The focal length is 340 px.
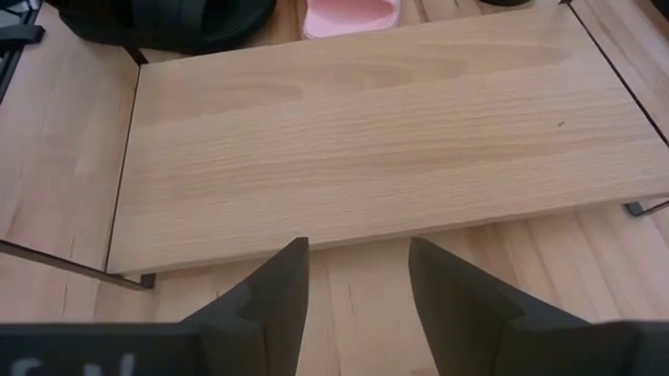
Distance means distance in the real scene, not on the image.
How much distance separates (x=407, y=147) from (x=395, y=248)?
0.257 ft

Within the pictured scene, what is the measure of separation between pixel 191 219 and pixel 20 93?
1.025 ft

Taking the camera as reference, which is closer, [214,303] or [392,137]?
[214,303]

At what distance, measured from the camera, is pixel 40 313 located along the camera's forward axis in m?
0.262

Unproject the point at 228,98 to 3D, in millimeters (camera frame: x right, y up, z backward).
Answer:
(-88, 78, -287)

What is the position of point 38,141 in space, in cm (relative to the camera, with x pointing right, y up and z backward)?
(-29.9, 5.1, -34.2)

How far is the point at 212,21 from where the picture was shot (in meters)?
0.367

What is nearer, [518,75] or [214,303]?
[214,303]

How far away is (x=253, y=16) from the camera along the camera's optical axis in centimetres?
37.1

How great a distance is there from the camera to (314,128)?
267 millimetres

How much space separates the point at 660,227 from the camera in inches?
10.19

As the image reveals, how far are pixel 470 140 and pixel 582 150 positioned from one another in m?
0.078

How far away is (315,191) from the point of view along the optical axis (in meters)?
0.242

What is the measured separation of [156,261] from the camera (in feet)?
0.741

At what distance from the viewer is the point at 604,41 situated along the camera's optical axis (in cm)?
35.1

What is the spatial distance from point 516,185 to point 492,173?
0.057 feet

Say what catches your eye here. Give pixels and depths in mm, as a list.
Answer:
- shelf (365, 136): 260 mm
